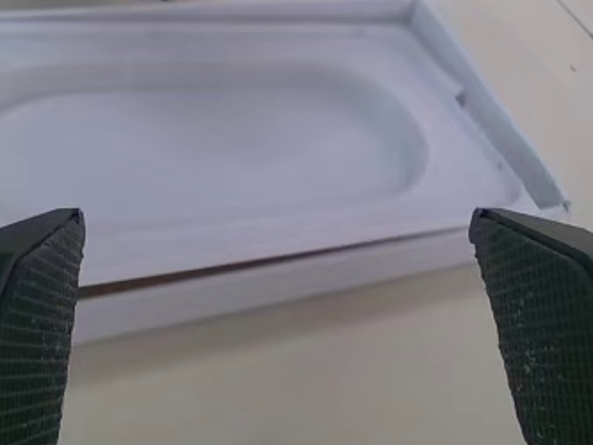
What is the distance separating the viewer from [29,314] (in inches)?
2.90

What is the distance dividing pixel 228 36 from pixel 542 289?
5.69 inches

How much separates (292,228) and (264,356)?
0.099 ft

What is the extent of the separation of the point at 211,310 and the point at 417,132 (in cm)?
8.4

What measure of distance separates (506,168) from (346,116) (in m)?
0.048

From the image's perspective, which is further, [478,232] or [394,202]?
[394,202]

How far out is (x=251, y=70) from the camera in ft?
0.688

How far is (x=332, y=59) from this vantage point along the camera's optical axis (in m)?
0.218

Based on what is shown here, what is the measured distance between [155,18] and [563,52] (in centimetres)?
17.1

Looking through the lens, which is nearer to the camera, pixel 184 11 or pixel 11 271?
pixel 11 271

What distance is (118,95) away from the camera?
0.631 feet

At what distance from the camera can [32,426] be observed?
7.3cm

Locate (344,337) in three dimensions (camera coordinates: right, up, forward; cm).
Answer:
(1.1, -2.7, 17.3)

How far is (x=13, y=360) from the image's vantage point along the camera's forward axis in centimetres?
6.8

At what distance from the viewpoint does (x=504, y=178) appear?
8.15 inches

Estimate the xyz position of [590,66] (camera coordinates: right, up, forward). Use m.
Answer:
(0.115, 0.062, 0.287)

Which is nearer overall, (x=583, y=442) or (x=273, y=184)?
(x=583, y=442)

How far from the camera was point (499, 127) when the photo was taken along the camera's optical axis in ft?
0.709

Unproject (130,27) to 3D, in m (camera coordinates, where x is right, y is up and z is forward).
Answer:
(-0.047, 0.055, 0.193)

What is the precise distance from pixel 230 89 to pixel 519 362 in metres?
0.136

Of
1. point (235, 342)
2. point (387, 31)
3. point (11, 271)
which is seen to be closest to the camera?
point (11, 271)

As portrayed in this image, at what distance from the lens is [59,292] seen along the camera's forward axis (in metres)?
0.086

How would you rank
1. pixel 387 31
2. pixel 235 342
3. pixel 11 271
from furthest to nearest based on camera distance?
pixel 387 31 → pixel 235 342 → pixel 11 271
